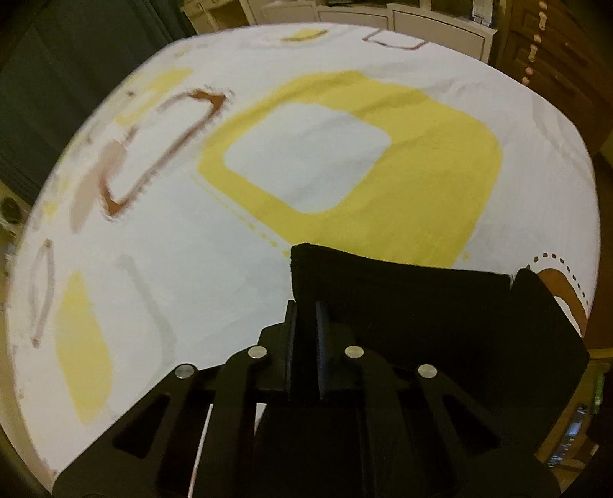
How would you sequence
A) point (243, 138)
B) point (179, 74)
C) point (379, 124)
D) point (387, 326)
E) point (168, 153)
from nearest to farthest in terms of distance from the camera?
point (387, 326)
point (379, 124)
point (243, 138)
point (168, 153)
point (179, 74)

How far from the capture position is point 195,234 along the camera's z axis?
188 mm

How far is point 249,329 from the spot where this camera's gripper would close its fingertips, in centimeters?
4.8

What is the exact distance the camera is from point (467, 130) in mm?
168

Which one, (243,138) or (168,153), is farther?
(168,153)

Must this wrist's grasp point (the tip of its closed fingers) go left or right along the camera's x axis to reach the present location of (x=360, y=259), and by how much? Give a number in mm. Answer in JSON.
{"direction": "right", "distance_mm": 32}

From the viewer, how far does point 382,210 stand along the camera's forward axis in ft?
0.52

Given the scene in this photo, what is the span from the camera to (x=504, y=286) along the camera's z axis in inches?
4.40

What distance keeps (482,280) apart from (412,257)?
5.1 cm

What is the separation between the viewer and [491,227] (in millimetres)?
135

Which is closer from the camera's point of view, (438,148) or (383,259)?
(383,259)

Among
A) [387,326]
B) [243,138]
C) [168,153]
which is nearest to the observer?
[387,326]

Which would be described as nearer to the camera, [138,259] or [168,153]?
[138,259]

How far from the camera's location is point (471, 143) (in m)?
0.16

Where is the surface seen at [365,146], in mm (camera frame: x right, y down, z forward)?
(49, -85, 182)

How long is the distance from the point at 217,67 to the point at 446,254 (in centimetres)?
49.6

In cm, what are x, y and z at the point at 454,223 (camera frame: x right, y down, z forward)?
(10.4, -1.7, 14.3)

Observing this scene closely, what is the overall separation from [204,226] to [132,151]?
0.28 meters

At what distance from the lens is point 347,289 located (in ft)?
0.45

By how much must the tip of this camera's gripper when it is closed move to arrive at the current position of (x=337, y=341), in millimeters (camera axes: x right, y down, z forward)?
(11, 2, -39)

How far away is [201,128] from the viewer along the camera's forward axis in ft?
0.82

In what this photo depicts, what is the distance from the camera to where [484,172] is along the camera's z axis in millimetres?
150

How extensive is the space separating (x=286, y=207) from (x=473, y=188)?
150mm

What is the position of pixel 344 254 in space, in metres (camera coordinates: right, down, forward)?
(0.024, 0.004, 0.149)

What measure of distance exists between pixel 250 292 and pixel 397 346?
0.10m

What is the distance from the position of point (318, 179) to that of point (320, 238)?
51 millimetres

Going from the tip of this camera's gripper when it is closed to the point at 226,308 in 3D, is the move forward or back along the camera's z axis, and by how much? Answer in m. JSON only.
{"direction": "forward", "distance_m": 0.029}
